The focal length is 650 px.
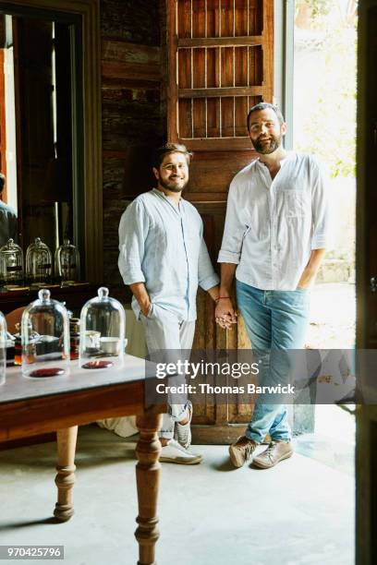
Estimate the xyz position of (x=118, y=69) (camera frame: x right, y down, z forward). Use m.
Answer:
(-0.49, -1.50, 4.58)

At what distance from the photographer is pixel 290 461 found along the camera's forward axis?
3.69 meters

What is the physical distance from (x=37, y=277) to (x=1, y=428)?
2474 millimetres

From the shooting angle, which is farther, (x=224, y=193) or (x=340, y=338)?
(x=340, y=338)

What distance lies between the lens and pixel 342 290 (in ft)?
21.4

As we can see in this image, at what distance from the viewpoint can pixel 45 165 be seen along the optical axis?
15.2ft

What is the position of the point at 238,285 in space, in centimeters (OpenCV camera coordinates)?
(29, 2, 379)

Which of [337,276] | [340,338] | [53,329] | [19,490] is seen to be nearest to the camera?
[53,329]

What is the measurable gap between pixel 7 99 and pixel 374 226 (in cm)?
356

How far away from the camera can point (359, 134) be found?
1.55m

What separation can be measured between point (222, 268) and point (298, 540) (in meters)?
1.65

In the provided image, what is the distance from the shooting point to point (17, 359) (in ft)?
7.70

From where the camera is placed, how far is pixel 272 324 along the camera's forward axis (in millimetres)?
3656

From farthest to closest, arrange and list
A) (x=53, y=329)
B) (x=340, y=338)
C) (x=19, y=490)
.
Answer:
(x=340, y=338)
(x=19, y=490)
(x=53, y=329)

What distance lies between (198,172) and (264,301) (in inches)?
35.7

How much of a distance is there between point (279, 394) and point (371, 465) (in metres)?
2.04

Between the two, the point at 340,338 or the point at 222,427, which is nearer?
the point at 222,427

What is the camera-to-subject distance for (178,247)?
3.69 metres

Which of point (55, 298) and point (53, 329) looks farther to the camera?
point (55, 298)

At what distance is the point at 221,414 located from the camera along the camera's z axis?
158 inches

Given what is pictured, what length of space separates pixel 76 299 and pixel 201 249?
957 millimetres

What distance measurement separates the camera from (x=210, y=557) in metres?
2.60

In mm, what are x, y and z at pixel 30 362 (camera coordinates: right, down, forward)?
(-557, 281, 2283)
